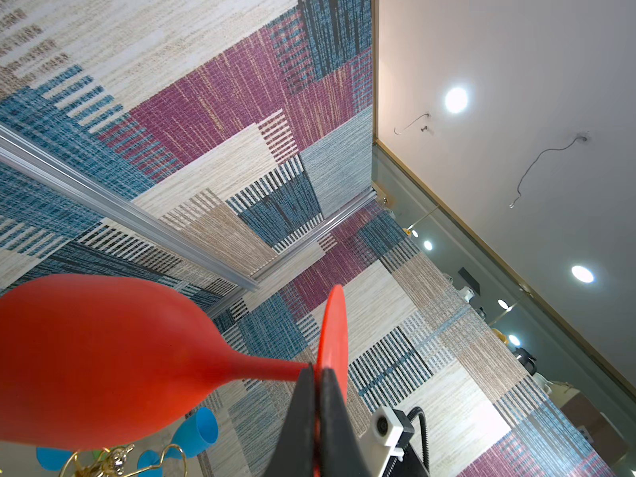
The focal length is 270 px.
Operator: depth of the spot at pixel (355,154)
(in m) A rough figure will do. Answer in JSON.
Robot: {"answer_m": 0.79}
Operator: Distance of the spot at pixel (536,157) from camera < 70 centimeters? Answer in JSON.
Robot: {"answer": false}
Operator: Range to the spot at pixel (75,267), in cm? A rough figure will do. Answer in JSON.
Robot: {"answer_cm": 56}
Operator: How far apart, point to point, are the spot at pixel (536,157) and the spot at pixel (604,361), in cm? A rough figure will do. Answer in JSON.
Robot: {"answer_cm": 173}
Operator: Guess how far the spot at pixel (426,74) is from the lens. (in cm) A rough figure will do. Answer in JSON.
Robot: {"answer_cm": 197}
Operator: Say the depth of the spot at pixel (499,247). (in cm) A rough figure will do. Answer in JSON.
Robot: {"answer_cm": 243}
